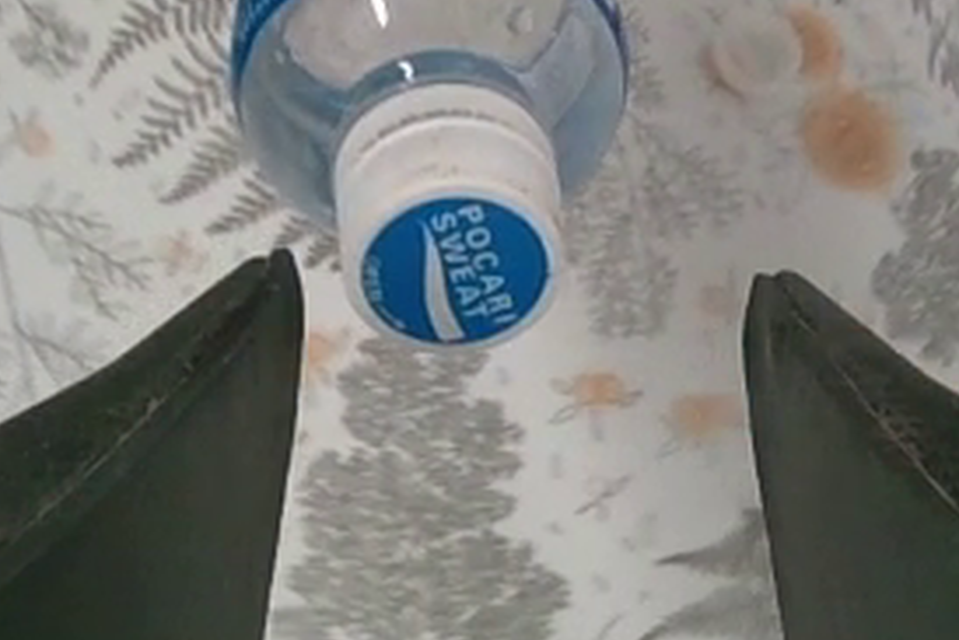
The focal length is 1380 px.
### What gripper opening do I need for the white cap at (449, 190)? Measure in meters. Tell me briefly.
Just about 0.028 m.

